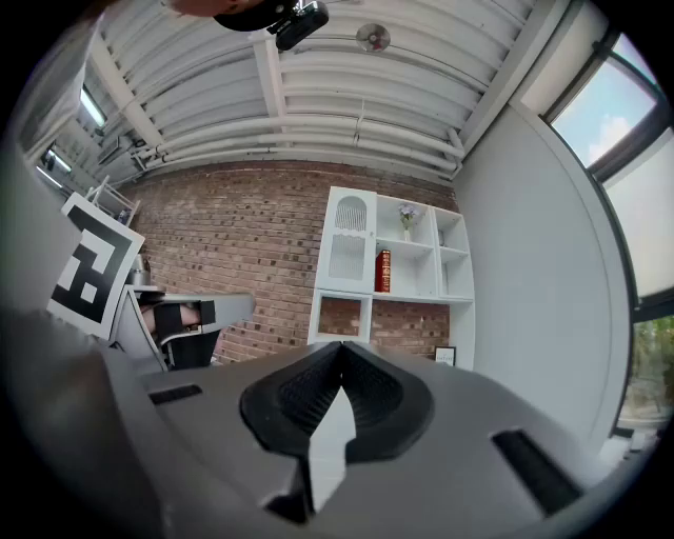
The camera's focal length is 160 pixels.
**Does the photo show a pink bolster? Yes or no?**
No

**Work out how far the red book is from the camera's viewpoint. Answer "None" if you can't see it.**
90.5 cm

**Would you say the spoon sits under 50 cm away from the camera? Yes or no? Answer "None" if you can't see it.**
None

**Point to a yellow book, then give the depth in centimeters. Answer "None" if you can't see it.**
None

